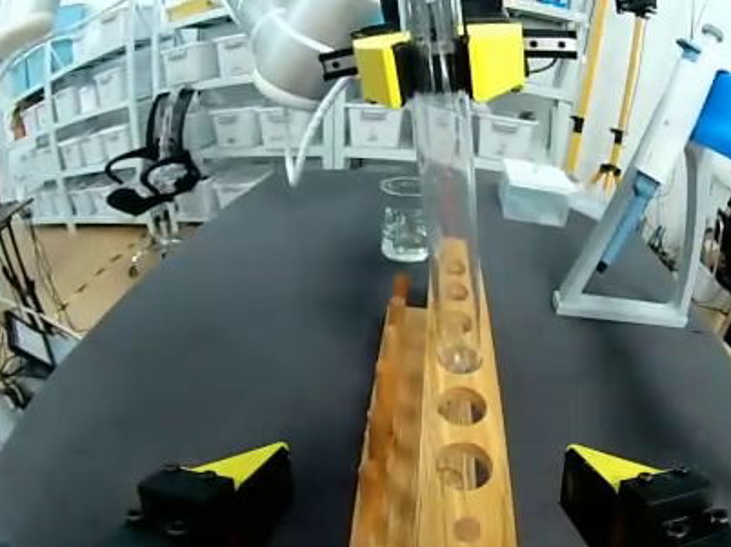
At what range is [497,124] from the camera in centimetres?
164.9

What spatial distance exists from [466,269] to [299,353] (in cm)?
19.5

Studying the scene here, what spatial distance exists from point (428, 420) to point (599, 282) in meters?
0.355

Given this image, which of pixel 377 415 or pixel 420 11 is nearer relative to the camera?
pixel 420 11

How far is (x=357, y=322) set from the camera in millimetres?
340

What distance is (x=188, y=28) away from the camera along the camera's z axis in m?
1.890

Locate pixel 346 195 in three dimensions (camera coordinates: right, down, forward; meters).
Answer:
(-0.034, -0.130, 0.631)

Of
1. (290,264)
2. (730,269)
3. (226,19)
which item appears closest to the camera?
(290,264)

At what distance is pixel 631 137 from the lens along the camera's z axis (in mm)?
1860

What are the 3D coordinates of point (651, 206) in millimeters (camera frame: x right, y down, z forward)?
(1857, -510, 2002)

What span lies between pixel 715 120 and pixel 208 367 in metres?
0.432

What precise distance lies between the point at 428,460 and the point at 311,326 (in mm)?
221

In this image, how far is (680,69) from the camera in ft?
0.578

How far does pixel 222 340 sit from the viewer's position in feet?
1.057

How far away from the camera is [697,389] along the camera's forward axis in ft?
0.772

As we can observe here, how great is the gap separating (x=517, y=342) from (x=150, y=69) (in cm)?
285.5

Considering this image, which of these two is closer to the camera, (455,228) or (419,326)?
(455,228)

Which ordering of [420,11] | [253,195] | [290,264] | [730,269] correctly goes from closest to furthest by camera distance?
[420,11] → [290,264] → [253,195] → [730,269]

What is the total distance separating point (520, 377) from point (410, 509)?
14.8cm

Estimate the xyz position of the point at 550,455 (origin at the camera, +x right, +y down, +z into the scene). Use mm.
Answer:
(119, 119, 210)

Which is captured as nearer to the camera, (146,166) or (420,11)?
(420,11)

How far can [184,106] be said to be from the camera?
166.6 centimetres

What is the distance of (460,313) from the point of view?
16.0cm
